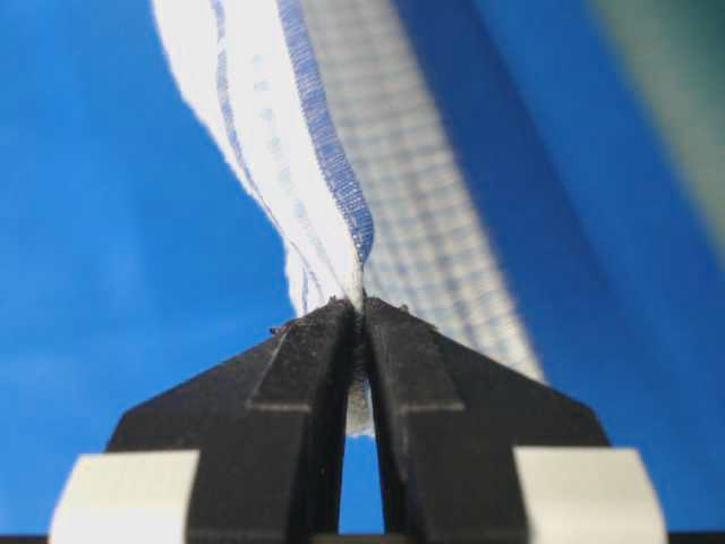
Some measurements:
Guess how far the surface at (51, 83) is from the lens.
around 399 millimetres
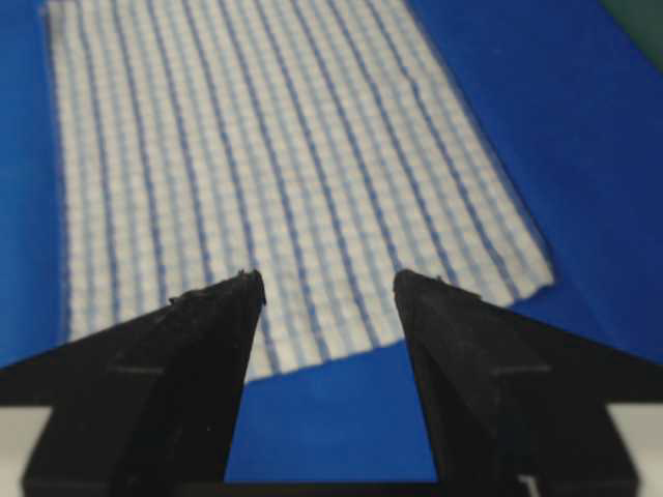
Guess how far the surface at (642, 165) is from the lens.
around 421 millimetres
